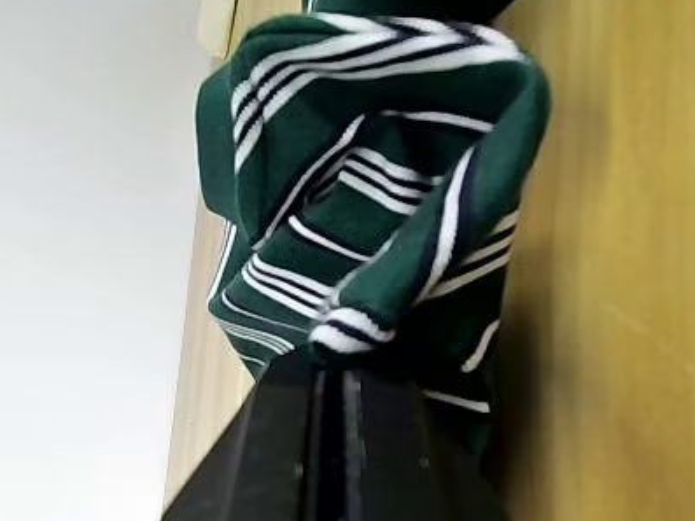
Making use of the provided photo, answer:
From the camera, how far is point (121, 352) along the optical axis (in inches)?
24.92

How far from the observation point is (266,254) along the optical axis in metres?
0.118

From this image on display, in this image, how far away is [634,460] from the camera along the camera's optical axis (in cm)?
9.7

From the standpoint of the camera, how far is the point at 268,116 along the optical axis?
0.361 ft

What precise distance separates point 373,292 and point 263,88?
5.2 cm

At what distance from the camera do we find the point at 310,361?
0.257 ft

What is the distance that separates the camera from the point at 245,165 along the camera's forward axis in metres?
0.120

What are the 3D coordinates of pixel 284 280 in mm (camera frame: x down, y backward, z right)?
(5, -117, -14)

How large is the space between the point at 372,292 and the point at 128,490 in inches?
25.30

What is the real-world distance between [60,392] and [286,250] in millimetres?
593

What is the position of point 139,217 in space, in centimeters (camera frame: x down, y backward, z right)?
(-5.5, -68.3, -27.2)

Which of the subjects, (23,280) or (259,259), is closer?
(259,259)

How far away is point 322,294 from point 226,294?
0.091 ft

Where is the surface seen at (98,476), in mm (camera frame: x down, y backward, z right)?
(251, -589, -288)

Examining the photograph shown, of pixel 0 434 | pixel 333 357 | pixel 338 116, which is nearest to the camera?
pixel 333 357

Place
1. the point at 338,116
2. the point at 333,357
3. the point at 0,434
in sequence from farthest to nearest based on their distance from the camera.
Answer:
the point at 0,434, the point at 338,116, the point at 333,357

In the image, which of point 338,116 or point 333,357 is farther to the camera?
point 338,116

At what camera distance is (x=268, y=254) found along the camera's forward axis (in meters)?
0.118

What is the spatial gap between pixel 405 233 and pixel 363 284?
0.010 metres

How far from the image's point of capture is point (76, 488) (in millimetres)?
575

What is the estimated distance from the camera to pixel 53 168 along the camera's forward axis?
652 mm

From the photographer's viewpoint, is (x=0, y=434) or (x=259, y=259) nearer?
(x=259, y=259)

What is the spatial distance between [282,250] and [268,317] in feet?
0.057
